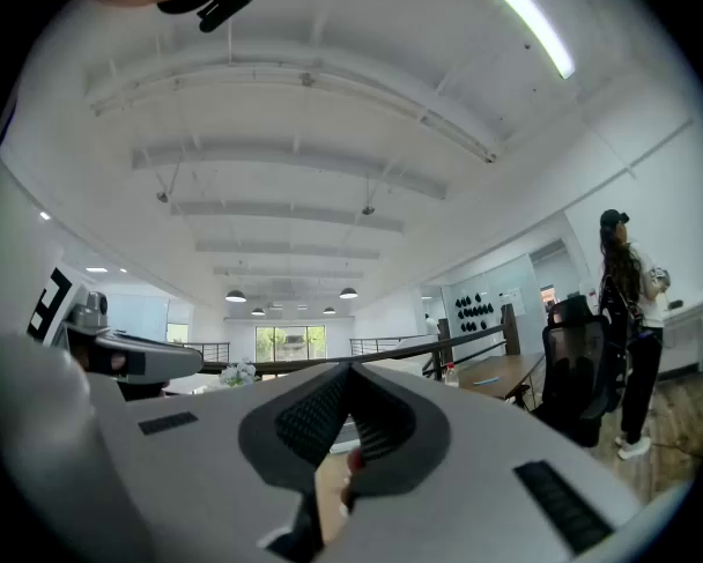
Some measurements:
the point at x=487, y=377 depth: 1.0 m
the point at x=424, y=364 to the point at x=427, y=231 dist: 2.7 m
deeper of the point at x=424, y=364 and the point at x=300, y=252: the point at x=300, y=252
distance camera to the point at x=427, y=231: 3.6 m
nearer to lens (the point at x=471, y=339 / the point at x=288, y=220): the point at x=471, y=339
the point at x=487, y=377 distance from the point at x=471, y=339: 0.7 m
the point at x=401, y=210 camera depth: 3.6 m
d(the point at x=300, y=252, the point at x=288, y=220): 1.1 m
